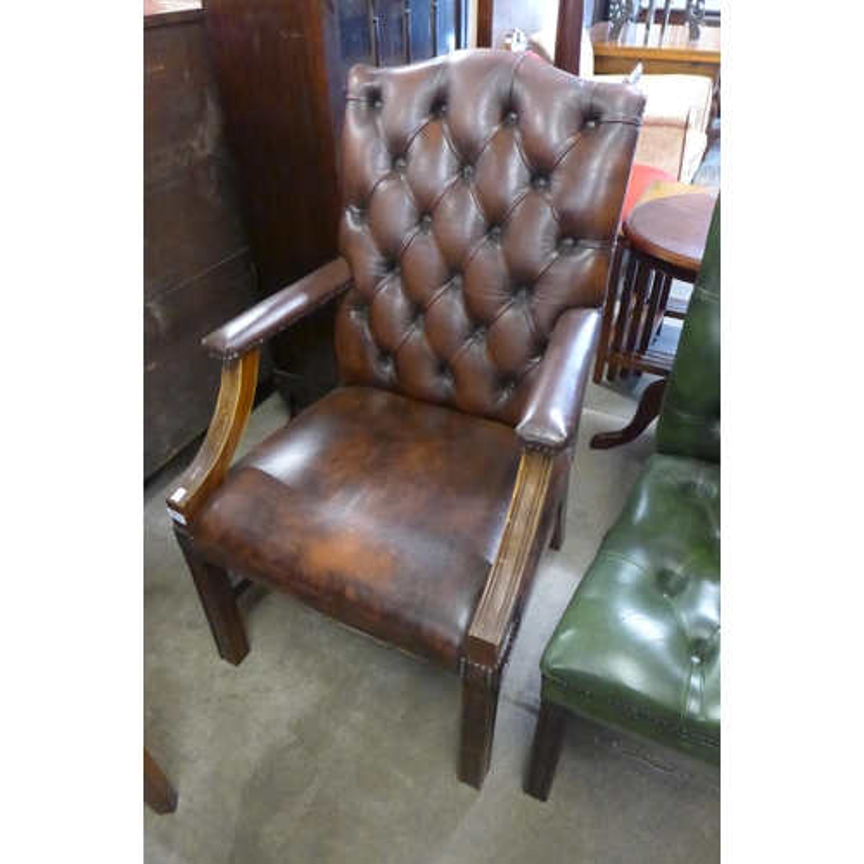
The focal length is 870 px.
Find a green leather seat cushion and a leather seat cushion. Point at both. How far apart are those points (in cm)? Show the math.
Green leather seat cushion: pixel (648, 614), depth ≈ 125.6 cm
Leather seat cushion: pixel (372, 515), depth ≈ 139.8 cm
Gap across the image ≈ 43.1 cm
Depth gap = 139.8 - 125.6 = 14.2 cm
Straight-line distance = √(gap across the image² + depth gap²) = √(43.1² + 14.2²) = 45.4 cm
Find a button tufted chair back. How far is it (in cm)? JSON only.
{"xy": [476, 223], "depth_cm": 154.7}
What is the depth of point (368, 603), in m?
1.304
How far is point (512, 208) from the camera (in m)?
1.513
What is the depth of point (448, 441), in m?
1.547
